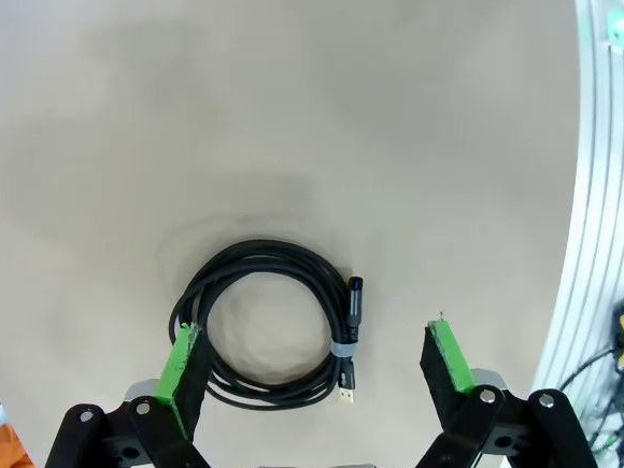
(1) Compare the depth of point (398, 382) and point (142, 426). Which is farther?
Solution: point (398, 382)
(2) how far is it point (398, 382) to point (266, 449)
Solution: 14.4 cm or so.
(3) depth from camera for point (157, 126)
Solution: 25.0 cm, roughly.
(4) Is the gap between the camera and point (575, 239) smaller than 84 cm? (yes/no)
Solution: yes
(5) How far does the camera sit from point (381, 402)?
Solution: 31.2 cm, roughly.
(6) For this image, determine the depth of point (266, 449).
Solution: I'd estimate 33.1 cm.
